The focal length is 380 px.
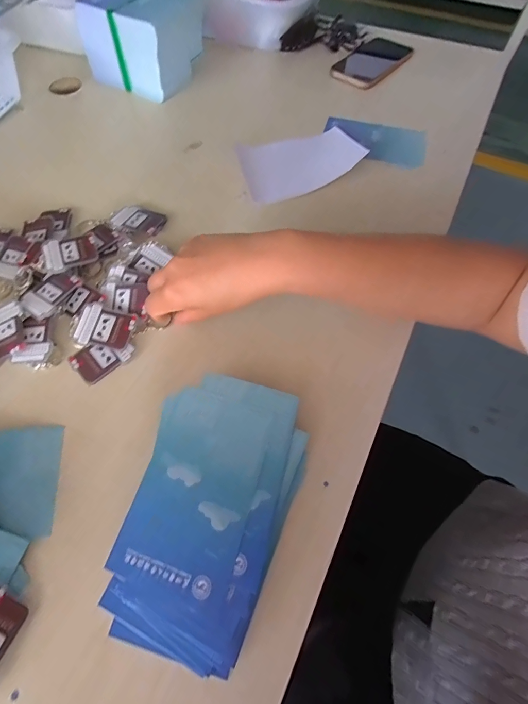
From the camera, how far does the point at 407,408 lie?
1.206 m

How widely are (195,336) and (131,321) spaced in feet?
0.200

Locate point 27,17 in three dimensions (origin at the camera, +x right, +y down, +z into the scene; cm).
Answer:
(-35.4, -50.1, 49.1)

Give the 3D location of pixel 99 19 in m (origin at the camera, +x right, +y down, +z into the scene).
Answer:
(-0.225, -0.454, 0.457)

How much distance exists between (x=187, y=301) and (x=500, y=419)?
44.52 inches

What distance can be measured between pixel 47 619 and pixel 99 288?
257 mm

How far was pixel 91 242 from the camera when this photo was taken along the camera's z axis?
1.222 feet

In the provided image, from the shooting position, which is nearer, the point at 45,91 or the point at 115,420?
the point at 115,420

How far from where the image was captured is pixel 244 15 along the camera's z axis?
0.554 m

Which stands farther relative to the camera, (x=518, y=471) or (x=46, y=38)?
(x=518, y=471)

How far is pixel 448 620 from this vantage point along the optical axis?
0.329 metres

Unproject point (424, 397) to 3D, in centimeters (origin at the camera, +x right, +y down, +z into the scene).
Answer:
(46.9, 12.6, 118.4)

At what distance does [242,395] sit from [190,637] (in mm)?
154

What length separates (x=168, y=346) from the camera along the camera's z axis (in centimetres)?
34.6

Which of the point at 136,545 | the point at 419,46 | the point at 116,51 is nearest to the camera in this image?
the point at 136,545

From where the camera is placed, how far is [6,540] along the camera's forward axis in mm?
261

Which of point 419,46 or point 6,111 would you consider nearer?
point 6,111

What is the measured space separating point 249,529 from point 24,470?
0.176 meters

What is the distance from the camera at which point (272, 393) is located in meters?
0.310

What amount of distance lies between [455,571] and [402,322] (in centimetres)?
21.3

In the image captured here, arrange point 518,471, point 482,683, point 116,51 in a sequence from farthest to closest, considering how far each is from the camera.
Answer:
point 518,471, point 116,51, point 482,683

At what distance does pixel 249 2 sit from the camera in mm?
531

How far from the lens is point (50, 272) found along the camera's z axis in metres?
0.352
